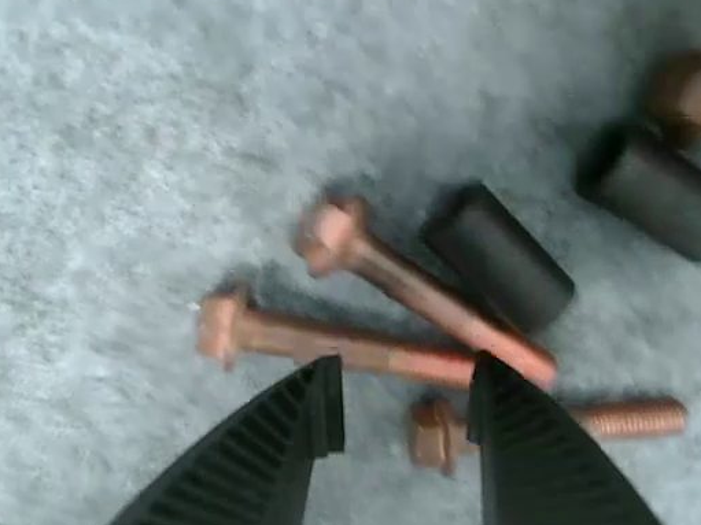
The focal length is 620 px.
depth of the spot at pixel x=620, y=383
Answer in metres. 0.163
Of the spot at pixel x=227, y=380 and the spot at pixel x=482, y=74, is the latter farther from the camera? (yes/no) No.
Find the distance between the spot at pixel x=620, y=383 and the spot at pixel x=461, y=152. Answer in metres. 0.078
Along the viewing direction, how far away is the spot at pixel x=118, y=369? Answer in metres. 0.158
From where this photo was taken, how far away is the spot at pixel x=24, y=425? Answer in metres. 0.163
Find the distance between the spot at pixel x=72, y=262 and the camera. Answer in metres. 0.148
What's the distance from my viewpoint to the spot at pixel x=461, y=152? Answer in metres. 0.140
